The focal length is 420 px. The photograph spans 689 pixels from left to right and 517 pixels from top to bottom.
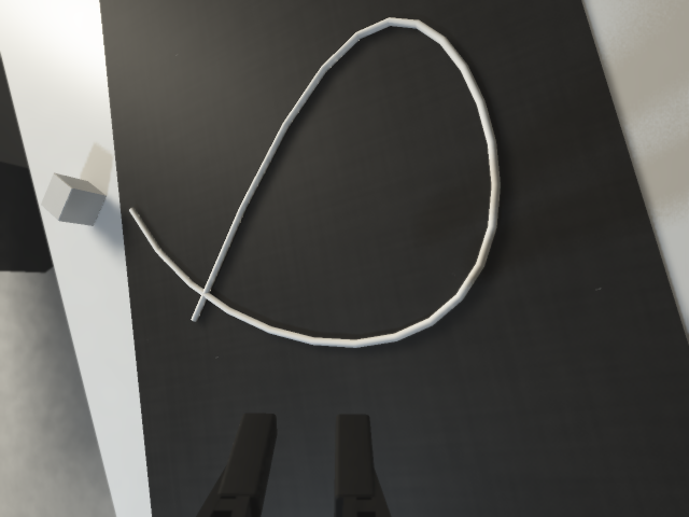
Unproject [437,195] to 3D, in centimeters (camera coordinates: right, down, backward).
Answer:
(4.1, -2.8, -18.3)

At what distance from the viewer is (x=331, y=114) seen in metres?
0.21

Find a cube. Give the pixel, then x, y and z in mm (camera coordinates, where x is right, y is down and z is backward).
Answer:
[72,199], at (-169, -36, -259)

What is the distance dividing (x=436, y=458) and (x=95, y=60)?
0.33 meters

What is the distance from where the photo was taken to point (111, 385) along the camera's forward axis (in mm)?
262

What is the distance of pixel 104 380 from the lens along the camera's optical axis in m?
0.26

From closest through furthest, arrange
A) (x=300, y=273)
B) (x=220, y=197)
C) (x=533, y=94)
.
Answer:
(x=533, y=94) → (x=300, y=273) → (x=220, y=197)

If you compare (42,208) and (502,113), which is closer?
(502,113)

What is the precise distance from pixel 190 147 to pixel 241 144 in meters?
0.04

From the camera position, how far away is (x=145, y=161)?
0.26 metres

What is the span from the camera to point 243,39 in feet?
0.77

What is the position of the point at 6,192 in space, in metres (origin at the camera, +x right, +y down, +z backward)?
(-0.787, -0.154, -0.970)

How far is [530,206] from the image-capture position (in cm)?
16.7

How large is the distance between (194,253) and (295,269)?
0.224 feet

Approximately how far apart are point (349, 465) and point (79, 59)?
33.3cm

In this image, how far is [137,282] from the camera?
257mm

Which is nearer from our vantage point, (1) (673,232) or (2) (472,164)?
(1) (673,232)

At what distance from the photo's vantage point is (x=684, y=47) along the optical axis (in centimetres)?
15.1
